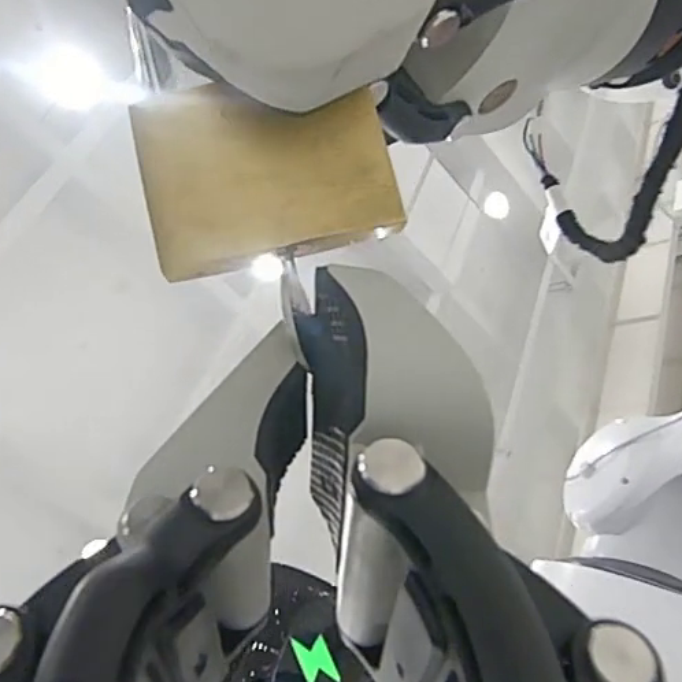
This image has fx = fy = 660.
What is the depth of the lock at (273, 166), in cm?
13.3
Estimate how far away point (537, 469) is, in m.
4.547
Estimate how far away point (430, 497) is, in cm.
9.5
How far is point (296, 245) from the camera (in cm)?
13.3
